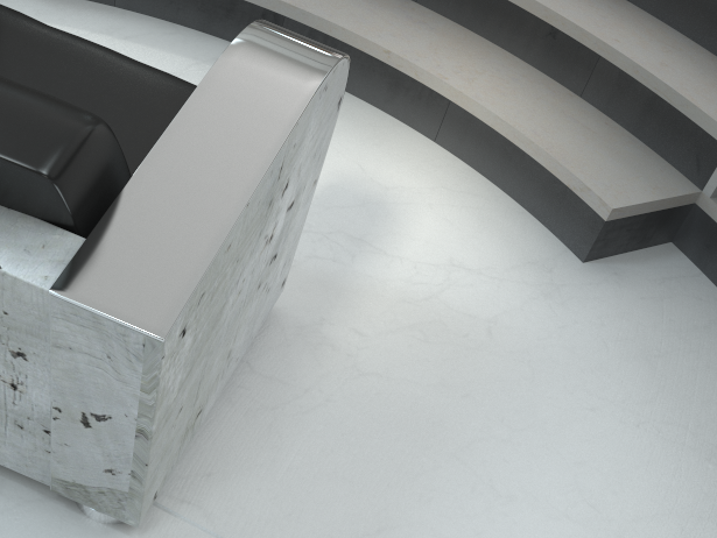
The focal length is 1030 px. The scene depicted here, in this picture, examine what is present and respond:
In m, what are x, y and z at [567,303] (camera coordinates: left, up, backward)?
(-0.49, -0.08, -2.41)

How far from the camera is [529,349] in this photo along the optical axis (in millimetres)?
2239

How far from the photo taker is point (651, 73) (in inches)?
106

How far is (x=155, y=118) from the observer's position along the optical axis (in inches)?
68.9

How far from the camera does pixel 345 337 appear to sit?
6.91ft

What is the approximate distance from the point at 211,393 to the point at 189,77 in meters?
1.20

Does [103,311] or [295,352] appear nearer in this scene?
[103,311]

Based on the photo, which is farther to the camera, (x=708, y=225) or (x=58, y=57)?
(x=708, y=225)

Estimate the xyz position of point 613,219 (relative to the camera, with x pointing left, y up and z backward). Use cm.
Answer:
(-62, 12, -249)

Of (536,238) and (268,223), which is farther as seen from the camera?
(536,238)

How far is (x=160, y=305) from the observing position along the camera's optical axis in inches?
49.0

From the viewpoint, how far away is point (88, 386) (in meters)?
1.35

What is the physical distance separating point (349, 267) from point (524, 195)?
612mm

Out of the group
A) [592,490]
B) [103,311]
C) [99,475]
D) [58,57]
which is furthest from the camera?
[592,490]

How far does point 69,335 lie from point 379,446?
30.7 inches

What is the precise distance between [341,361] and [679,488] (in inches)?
28.3

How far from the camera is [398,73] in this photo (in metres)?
2.76

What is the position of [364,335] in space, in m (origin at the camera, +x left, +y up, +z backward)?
(-0.01, -0.14, -2.12)

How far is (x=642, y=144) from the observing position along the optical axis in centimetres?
274

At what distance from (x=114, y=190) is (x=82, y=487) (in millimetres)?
479

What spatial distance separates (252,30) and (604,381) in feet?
3.71

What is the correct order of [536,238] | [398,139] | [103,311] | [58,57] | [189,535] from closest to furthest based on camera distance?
[103,311], [189,535], [58,57], [536,238], [398,139]

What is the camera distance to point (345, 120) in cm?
274
